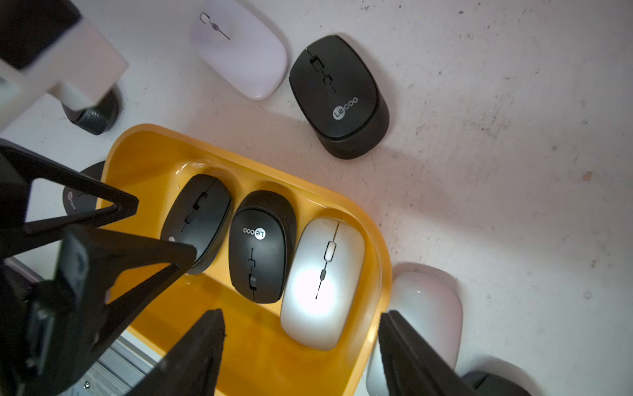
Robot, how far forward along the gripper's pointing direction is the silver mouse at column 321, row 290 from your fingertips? Approximately 6.9 centimeters.
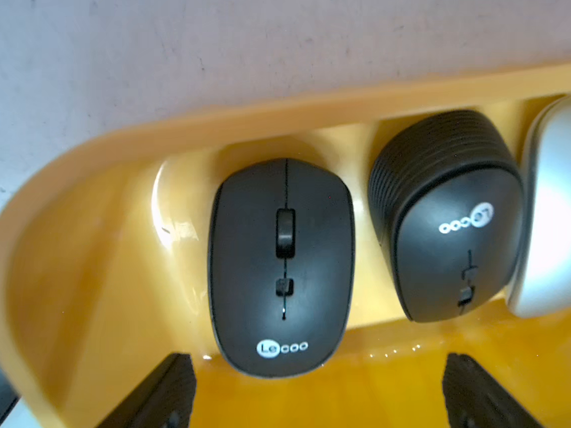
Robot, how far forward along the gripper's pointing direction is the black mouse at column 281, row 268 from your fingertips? Approximately 3.7 centimeters.
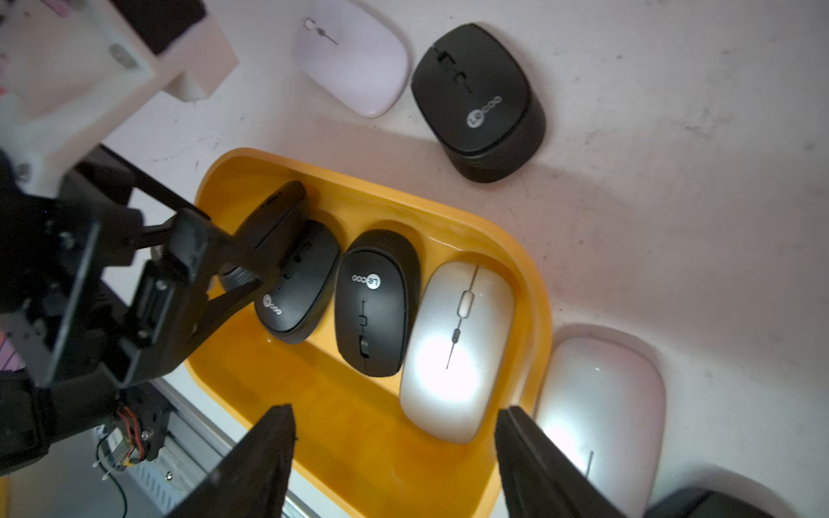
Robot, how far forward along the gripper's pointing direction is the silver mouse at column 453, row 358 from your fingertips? Approximately 7.1 centimeters.
